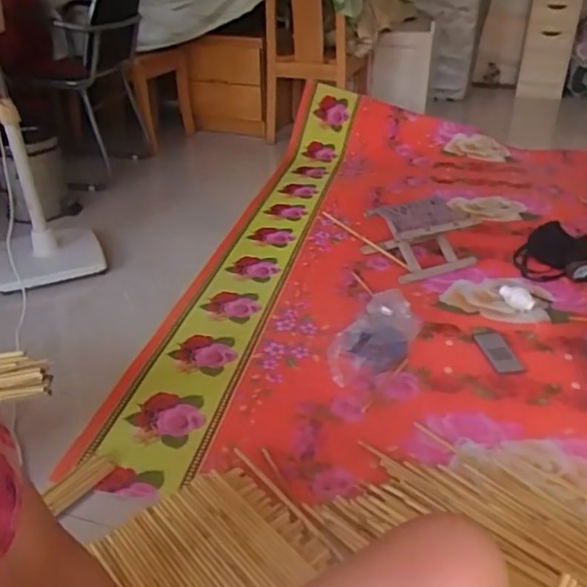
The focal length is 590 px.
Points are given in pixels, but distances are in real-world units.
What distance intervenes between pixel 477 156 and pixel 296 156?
0.847 m

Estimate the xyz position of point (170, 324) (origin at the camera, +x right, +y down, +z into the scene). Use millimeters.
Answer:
(-339, 87, 1611)

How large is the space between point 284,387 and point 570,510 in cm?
63.0

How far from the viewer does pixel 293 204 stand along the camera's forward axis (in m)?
2.316

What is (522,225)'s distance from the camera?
84.06 inches

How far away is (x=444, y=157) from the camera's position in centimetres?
275.3

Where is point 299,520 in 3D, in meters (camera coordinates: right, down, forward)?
(0.010, 0.400, 1.032)

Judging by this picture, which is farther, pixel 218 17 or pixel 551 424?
pixel 218 17

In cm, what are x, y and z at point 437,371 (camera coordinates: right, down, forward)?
(34.8, 18.9, 141.6)

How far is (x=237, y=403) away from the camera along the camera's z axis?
1318 mm

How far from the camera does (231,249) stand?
195.5cm

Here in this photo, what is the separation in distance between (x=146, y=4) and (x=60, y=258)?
1268 mm

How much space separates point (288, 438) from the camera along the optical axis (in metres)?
1.225

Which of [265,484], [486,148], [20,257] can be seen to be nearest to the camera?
[265,484]

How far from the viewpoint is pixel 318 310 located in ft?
5.406

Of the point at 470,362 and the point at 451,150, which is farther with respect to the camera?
the point at 451,150

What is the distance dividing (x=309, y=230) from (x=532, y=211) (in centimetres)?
88.3

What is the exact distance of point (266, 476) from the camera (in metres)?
1.138

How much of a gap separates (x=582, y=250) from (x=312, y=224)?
906mm

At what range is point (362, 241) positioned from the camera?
1.987 metres

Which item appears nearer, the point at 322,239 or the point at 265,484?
the point at 265,484

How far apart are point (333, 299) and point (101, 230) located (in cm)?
91.7

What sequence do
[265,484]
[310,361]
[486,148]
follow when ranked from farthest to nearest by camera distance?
[486,148], [310,361], [265,484]
